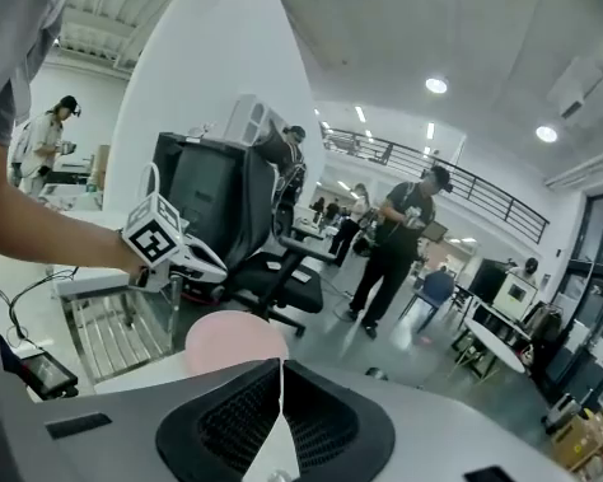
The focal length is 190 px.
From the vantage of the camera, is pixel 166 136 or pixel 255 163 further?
pixel 166 136

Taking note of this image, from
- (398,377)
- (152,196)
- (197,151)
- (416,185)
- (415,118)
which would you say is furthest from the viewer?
(415,118)

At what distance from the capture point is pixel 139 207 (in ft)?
0.75

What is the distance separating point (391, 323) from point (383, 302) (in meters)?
0.60

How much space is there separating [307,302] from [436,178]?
147.2 cm

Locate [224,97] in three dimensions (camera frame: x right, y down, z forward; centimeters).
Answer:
(-84.3, -168.9, 188.3)

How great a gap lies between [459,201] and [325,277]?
467.2 cm

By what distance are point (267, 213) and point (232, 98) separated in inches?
73.73

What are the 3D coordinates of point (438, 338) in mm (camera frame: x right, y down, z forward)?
(1895, 1269, 2135)

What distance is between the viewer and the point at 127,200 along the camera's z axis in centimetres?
96.6

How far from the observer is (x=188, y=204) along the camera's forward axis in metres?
1.05

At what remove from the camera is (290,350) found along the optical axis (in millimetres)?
1109

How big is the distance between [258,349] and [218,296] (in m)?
0.89

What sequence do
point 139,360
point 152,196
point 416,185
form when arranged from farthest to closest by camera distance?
1. point 416,185
2. point 139,360
3. point 152,196

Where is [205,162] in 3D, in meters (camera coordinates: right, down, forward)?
(-0.541, -0.467, 1.002)

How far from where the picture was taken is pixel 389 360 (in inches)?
54.73

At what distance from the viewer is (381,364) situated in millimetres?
1306

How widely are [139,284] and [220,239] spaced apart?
0.89 metres

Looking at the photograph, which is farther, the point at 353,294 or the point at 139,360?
the point at 353,294

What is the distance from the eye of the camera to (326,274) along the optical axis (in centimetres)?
278.5

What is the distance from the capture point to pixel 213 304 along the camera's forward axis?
3.853 feet

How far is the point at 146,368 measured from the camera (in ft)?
0.86

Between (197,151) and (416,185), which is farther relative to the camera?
(416,185)
